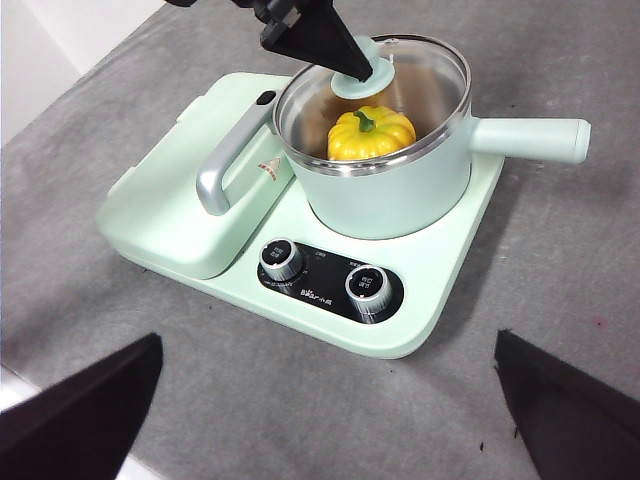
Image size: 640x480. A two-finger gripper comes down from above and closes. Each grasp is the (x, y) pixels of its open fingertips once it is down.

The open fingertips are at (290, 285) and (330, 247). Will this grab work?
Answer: No

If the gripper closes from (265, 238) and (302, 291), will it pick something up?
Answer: Yes

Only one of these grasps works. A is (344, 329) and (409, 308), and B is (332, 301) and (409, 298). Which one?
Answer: B

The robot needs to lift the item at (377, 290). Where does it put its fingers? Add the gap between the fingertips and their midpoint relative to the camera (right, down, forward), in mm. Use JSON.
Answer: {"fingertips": [[337, 305], [403, 280]], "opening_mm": 55, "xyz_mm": [33, 42, 348]}

